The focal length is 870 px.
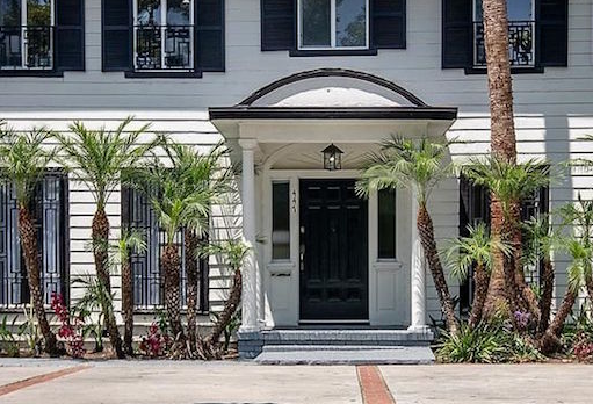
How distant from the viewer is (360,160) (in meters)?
14.5

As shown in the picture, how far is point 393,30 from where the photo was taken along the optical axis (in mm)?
14287

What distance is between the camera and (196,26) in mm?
14493

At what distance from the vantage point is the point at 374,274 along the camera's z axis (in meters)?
14.4

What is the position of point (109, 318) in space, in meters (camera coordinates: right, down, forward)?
(-2.68, 1.69, 12.69)

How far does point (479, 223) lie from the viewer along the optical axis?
1398 cm

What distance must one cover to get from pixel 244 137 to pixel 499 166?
3779 mm

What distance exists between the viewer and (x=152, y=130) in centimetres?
1434

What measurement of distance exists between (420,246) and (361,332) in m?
1.57

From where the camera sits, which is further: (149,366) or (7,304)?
(7,304)

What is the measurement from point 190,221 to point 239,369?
2.36m

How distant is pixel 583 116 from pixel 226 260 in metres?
6.22

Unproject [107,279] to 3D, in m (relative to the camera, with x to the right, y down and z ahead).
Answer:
(-2.75, 1.13, 12.87)

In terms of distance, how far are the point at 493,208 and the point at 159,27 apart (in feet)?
20.5

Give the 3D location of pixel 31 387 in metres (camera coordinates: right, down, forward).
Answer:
(-2.95, 2.07, 9.86)

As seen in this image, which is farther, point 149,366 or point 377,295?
point 377,295

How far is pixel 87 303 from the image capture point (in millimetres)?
13498

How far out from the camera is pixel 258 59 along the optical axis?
14427 mm

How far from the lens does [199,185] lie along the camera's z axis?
41.7ft

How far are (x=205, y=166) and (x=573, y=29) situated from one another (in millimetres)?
6406
